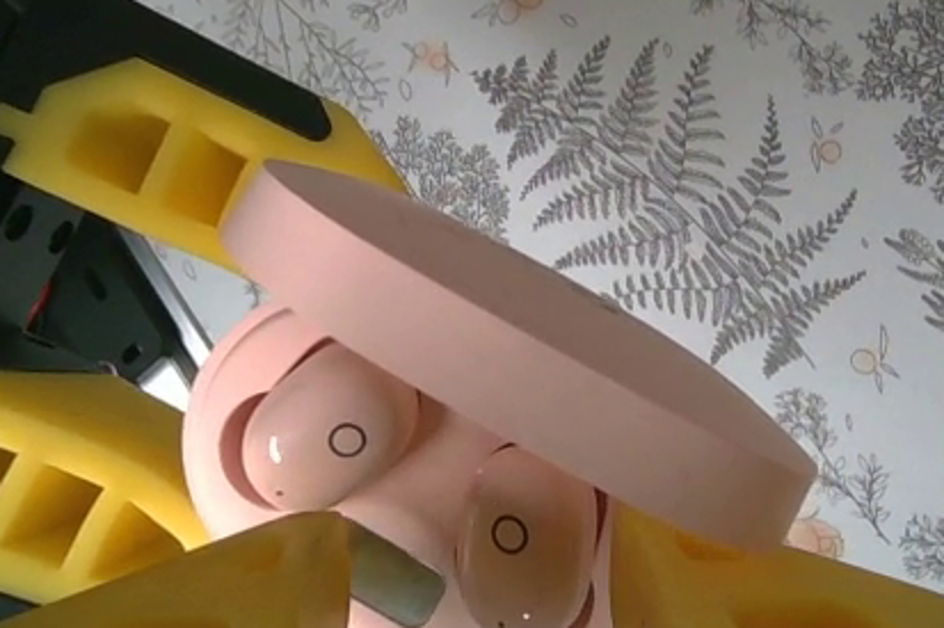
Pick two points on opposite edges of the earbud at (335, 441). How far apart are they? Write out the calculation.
Physical size ≈ 1.5 cm
Edges: (278, 384), (373, 479)
Size in the image = √((373 − 278)² + (479 − 384)²) = 134 px
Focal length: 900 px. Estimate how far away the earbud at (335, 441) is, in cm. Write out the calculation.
Depth = focal length × physical size ÷ size in the image = 900 × 1.5 ÷ 134 = 10.1 cm
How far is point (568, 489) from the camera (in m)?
0.096
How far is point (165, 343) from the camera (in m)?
0.383
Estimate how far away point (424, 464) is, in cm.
10.1
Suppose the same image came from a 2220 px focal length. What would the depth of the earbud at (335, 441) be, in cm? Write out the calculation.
Depth = focal length × physical size ÷ size in the image = 2220 × 1.5 ÷ 134 = 24.9 cm
